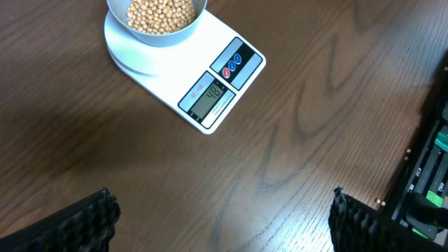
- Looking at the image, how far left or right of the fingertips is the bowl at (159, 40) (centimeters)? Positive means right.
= -8.0
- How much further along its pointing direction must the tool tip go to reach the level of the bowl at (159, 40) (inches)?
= 8.8
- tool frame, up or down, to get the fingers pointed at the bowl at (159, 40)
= up
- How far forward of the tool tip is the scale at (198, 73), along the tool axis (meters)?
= 0.252
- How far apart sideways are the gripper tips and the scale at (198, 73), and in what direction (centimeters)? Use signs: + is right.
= -3.8
